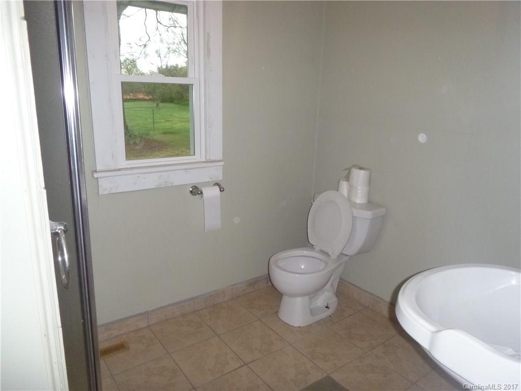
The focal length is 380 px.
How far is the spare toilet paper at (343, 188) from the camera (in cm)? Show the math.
Endpoints: (345, 177), (344, 195)
True span ≈ 12.3 cm
Apparent span = √((345 − 344)² + (195 − 177)²) = 18 px
Distance = focal length × true span / apparent span = 380 × 12.3 / 18 = 259.7 cm
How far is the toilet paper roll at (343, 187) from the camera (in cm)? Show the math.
Endpoints: (345, 177), (344, 195)
True span ≈ 12.3 cm
Apparent span = √((345 − 344)² + (195 − 177)²) = 18 px
Distance = focal length × true span / apparent span = 380 × 12.3 / 18 = 259.7 cm
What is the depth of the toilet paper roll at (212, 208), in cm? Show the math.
Endpoints: (210, 186), (214, 230)
True span ≈ 27.8 cm
Apparent span = √((214 − 210)² + (230 − 186)²) = 44 px
Distance = focal length × true span / apparent span = 380 × 27.8 / 44 = 240.1 cm
